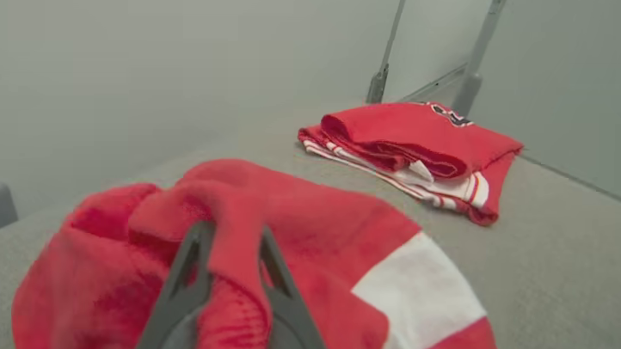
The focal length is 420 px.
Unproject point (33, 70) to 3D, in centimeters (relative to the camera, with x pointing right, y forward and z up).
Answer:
(-36.3, 51.0, 14.0)

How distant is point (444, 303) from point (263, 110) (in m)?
0.815

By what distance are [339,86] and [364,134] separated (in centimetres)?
69.6

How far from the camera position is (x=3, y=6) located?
17.81 inches

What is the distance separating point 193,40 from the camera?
2.295ft

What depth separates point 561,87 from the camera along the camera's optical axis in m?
1.147

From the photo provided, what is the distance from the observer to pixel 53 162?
23.13 inches

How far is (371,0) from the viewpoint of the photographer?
41.59 inches

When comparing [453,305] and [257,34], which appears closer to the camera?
[453,305]

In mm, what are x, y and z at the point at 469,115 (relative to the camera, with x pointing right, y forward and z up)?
(452, 1330, 168)

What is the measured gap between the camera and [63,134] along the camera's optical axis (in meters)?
0.581

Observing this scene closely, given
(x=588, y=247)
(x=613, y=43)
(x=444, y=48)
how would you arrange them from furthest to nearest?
1. (x=444, y=48)
2. (x=613, y=43)
3. (x=588, y=247)

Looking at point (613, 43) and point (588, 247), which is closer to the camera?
point (588, 247)

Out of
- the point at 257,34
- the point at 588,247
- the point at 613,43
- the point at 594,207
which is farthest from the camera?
the point at 613,43

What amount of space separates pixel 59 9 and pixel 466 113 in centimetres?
113.1

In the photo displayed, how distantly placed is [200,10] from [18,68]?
30.0 centimetres

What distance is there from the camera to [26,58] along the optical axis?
497 millimetres

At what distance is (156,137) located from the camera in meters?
0.729

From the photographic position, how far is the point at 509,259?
358mm

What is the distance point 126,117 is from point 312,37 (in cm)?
46.5

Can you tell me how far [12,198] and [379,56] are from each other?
977 mm

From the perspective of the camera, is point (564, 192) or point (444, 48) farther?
point (444, 48)

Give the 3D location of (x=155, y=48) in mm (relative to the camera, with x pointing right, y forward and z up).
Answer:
(-243, 647, 199)
